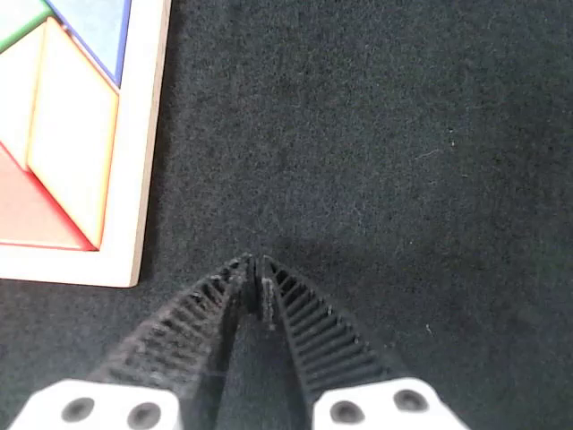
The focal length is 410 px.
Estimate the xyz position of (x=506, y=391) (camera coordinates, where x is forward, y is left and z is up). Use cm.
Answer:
(13.7, -7.6, -6.2)

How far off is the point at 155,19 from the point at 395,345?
13.4 cm

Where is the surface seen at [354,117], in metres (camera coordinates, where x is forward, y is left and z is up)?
(0.141, -0.025, 0.032)

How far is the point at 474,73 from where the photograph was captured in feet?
0.473

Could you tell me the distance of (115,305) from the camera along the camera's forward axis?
13.3 centimetres

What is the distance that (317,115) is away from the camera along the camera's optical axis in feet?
0.460

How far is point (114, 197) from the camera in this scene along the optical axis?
0.129 m

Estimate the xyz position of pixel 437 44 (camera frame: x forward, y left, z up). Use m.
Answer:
(0.144, -0.055, 0.058)

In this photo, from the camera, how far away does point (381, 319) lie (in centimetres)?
13.6

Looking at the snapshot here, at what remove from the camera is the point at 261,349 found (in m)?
0.135

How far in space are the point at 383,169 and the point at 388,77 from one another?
32 mm

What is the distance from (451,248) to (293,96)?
0.247 feet

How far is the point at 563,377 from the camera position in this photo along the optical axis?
13.8cm

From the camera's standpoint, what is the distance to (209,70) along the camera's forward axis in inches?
5.49

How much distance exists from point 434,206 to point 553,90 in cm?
6.1

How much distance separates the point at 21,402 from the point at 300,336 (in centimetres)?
9.9

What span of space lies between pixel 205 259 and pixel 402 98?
87mm

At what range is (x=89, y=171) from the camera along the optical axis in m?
0.130
